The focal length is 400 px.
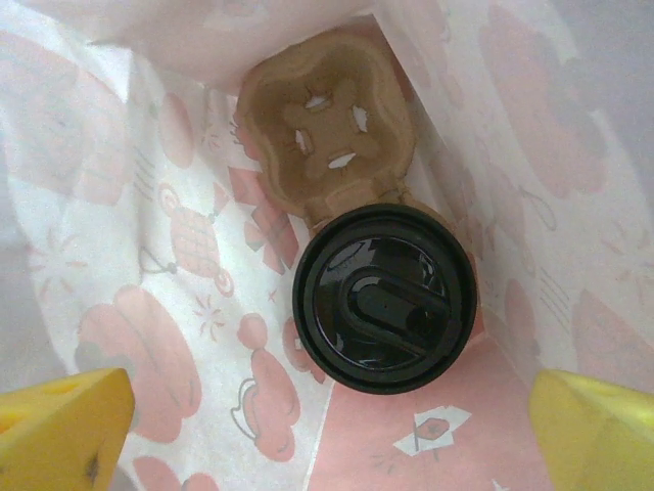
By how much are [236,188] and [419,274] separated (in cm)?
12.4

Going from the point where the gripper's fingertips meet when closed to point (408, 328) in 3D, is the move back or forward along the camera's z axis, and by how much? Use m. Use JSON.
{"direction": "forward", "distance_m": 0.096}

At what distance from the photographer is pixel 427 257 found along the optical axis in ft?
0.611

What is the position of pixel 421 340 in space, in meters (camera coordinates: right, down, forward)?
(0.046, 0.045, 0.190)

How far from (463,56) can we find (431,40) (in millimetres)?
28

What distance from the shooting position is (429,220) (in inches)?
7.17

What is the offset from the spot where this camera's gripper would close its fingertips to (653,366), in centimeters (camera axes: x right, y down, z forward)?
(8.7, -0.1, 1.3)

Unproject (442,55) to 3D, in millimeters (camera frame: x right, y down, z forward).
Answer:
(47, -75, 158)

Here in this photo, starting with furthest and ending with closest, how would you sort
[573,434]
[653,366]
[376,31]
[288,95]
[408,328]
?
[288,95]
[376,31]
[408,328]
[653,366]
[573,434]

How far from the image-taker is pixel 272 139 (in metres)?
0.272

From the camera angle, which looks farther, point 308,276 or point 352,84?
point 352,84

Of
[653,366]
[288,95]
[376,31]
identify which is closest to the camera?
[653,366]

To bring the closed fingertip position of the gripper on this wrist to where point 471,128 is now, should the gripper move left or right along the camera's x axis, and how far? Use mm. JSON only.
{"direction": "right", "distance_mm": 59}

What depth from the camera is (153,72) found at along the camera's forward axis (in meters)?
0.189

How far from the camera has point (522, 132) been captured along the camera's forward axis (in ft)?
0.409

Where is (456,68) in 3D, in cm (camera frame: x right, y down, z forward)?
(5.0, -6.7, 15.1)

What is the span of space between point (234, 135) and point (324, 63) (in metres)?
0.074

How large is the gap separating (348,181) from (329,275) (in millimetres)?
102

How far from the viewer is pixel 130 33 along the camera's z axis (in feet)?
0.551

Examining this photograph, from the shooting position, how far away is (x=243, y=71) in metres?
0.246

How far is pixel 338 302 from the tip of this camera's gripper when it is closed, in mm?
100

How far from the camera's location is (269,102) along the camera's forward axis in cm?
26.7

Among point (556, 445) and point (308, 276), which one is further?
point (308, 276)

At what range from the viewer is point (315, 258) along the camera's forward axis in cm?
19.9

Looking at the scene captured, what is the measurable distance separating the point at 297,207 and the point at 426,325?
12.4cm

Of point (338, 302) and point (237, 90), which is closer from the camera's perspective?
point (338, 302)
